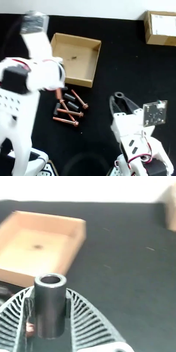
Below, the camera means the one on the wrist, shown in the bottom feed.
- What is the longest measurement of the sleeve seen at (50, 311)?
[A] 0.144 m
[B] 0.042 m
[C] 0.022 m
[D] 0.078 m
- [B]
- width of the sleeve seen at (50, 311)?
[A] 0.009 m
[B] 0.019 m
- [B]
